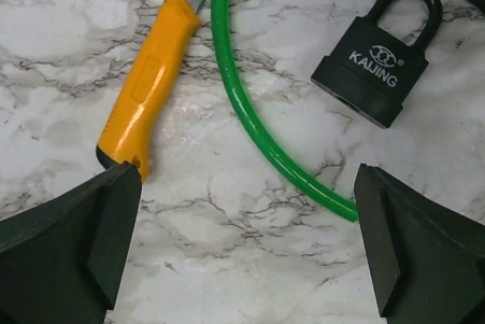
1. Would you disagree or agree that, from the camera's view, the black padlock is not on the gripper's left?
Agree.
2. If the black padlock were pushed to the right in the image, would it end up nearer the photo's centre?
No.
